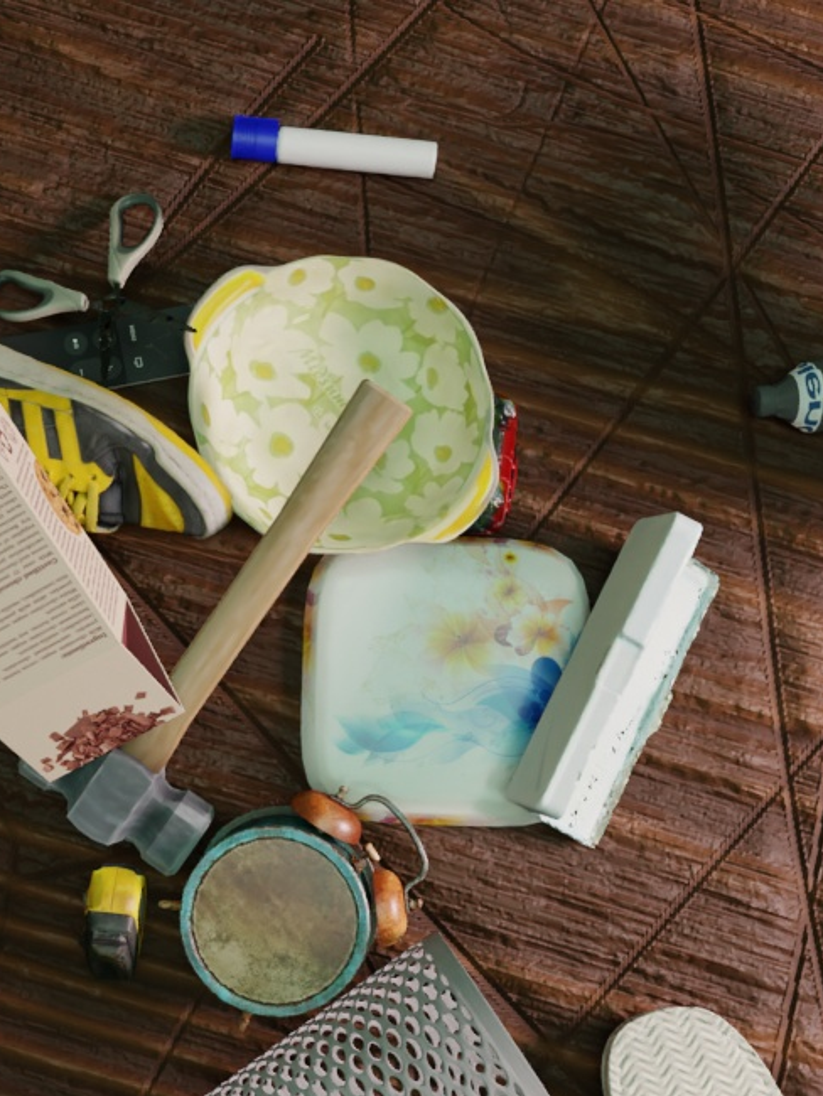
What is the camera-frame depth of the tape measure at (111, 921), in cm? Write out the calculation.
Opposite edges: (119, 865), (105, 975)
Physical span across the view ≈ 6.8 cm
Apparent span = √((119 − 105)² + (975 − 865)²) = 111 px
Focal length ≈ 1550 px
Depth = focal length × physical span / apparent span = 1550 × 6.8 / 111 = 95.0 cm
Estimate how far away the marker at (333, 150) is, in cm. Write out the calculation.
Opposite edges: (230, 137), (437, 159)
Physical span across the view ≈ 13.7 cm
Apparent span = √((437 − 230)² + (159 − 137)²) = 208 px
Depth = focal length × physical span / apparent span = 1550 × 13.7 / 208 = 102.1 cm
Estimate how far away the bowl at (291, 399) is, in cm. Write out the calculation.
Opposite edges: (187, 405), (497, 405)
Physical span across the view ≈ 19.7 cm
Apparent span = 497 − 187 = 310 px
Depth = focal length × physical span / apparent span = 1550 × 19.7 / 310 = 98.5 cm
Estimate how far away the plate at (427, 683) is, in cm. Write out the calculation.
Opposite edges: (303, 616), (588, 616)
Physical span across the view ≈ 18.2 cm
Apparent span = 588 − 303 = 285 px
Depth = focal length × physical span / apparent span = 1550 × 18.2 / 285 = 99.0 cm
